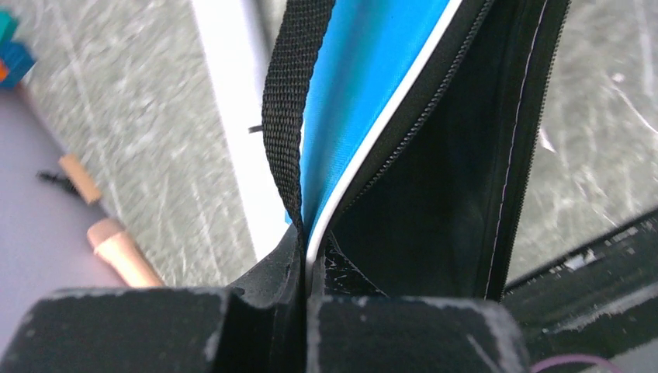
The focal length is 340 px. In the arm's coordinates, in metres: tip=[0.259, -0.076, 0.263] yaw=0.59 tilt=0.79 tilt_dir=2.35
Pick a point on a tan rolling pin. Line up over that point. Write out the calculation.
Tan rolling pin: at (112, 244)
Going straight down, the gripper lands at: (364, 180)
Offset right in the picture ~ -0.339 m
Offset up in the picture ~ -0.094 m
Picture right, in the arm's axes = (cos(yaw), sin(yaw)) = (cos(0.59), sin(0.59)) = (0.831, 0.556)
Picture up, in the arm's axes = (-sin(yaw), cos(yaw)) = (-0.556, 0.831)
Move = offset right * picture right + offset up * picture up = -0.339 * (0.831, 0.556) + (-0.094) * (-0.556, 0.831) = (-0.229, -0.267) m
Goal = tip + move = (0.259, -0.076) + (-0.229, -0.267) = (0.030, -0.343) m
Length of the move = sqrt((-0.229)**2 + (-0.267)**2) = 0.352 m
Lined up before the move (within 0.02 m)? 0.352 >= 0.02, so no
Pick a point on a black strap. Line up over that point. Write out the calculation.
Black strap: at (307, 15)
Going straight down, the gripper lands at: (364, 180)
Offset right in the picture ~ 0.012 m, after correcting for the viewing angle (in raw pixels, the point is left of the landing spot)
Offset up in the picture ~ 0.068 m
Picture right, in the arm's axes = (cos(yaw), sin(yaw)) = (cos(0.59), sin(0.59)) = (0.831, 0.556)
Picture up, in the arm's axes = (-sin(yaw), cos(yaw)) = (-0.556, 0.831)
Move = offset right * picture right + offset up * picture up = 0.012 * (0.831, 0.556) + 0.068 * (-0.556, 0.831) = (-0.028, 0.063) m
Goal = tip + move = (0.259, -0.076) + (-0.028, 0.063) = (0.231, -0.013) m
Length of the move = sqrt((-0.028)**2 + 0.063**2) = 0.069 m
Lined up before the move (within 0.02 m)? 0.069 >= 0.02, so no
